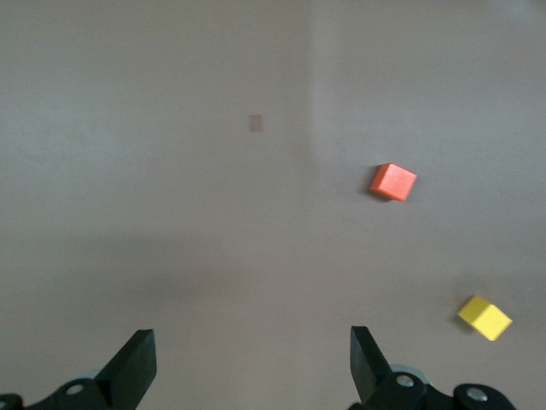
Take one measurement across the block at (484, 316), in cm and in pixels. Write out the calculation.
True size ≈ 5.4 cm
Edges: (475, 329), (494, 305)
Apparent size = √((494 − 475)² + (329 − 305)²) = 31 px
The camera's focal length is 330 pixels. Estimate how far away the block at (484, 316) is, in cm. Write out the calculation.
Depth = focal length × true size / apparent size = 330 × 5.4 / 31 = 57.5 cm
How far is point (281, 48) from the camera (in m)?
0.571
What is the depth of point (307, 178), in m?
0.591
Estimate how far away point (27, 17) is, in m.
0.557
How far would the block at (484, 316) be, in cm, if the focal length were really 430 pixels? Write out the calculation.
Depth = focal length × true size / apparent size = 430 × 5.4 / 31 = 74.9 cm
